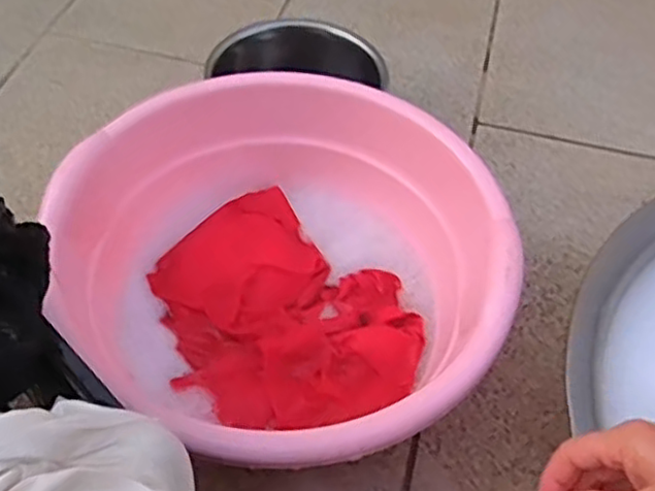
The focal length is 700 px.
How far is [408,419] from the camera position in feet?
1.613

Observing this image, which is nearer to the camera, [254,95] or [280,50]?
[254,95]

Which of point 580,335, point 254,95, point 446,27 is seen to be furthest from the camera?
point 446,27

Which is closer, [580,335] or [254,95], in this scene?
[580,335]

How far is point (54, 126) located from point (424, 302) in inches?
20.06

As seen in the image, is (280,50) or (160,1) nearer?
(280,50)

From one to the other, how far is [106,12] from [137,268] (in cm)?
52.6

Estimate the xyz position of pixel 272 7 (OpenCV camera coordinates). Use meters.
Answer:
(-0.081, -0.352, 1.041)

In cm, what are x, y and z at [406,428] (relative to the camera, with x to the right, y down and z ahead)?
(5.5, 12.7, 49.1)

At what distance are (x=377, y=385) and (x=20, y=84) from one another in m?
0.627

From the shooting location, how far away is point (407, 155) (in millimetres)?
688

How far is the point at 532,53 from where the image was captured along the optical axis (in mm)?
1021

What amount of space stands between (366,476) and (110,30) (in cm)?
73.0

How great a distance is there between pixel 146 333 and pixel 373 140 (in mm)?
288

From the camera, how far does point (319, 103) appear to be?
0.687 m

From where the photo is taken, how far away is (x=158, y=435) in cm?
29.8

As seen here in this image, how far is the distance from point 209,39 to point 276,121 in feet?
1.191

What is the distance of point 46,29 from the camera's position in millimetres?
1000

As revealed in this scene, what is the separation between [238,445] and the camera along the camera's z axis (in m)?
0.467

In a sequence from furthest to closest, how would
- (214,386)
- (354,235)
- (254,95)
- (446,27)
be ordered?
(446,27)
(354,235)
(254,95)
(214,386)

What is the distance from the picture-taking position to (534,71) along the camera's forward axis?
1.001m

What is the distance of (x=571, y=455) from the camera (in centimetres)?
39.2

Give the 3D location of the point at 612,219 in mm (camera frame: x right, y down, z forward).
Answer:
(328, -30, 831)
